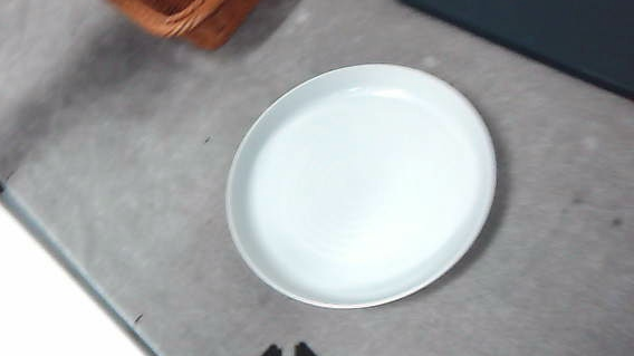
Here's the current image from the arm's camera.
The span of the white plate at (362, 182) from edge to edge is 0.187 m.
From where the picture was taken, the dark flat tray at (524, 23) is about 0.358 m away.
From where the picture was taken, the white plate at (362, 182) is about 0.360 m away.
